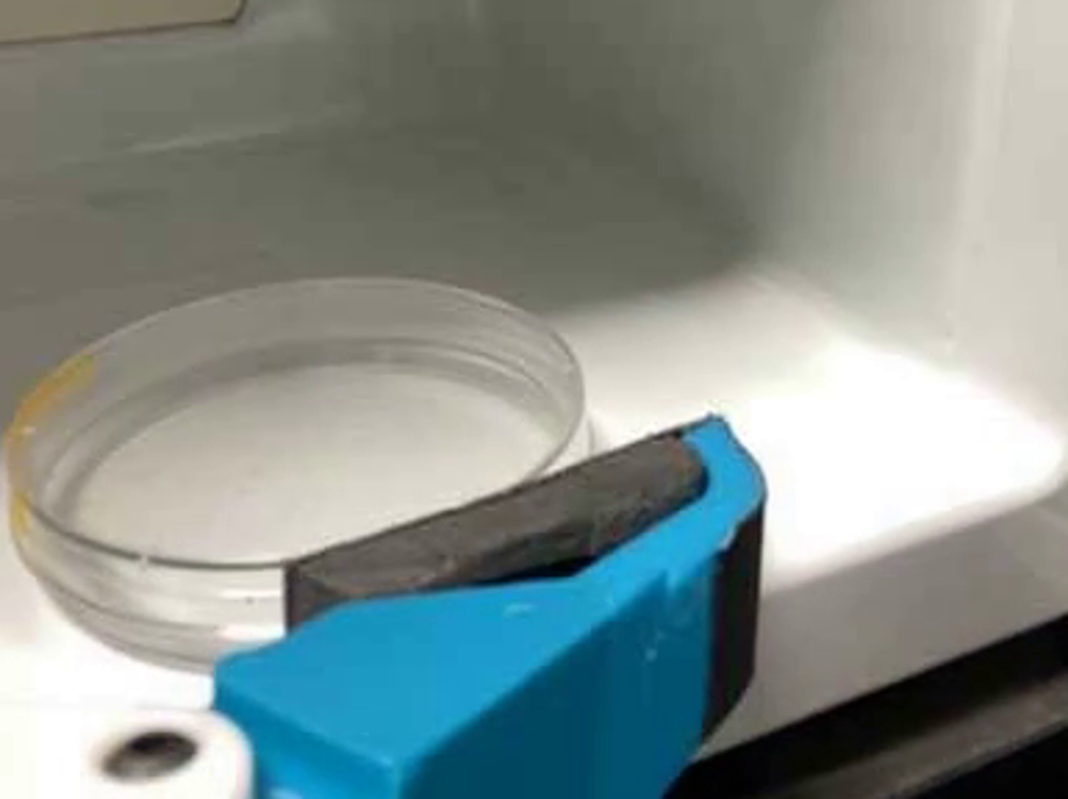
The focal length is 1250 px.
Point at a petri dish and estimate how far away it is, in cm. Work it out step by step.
Location: (251, 428)
Opposite edges: (40, 577), (500, 303)
Size in pixels = √((500 - 40)² + (577 - 303)²) = 535 px
Physical size ≈ 9.7 cm
Distance = focal length × physical size / size in pixels = 1250 × 9.7 / 535 = 22.7 cm
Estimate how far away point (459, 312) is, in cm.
25.4
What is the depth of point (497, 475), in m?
0.218
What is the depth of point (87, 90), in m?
0.399
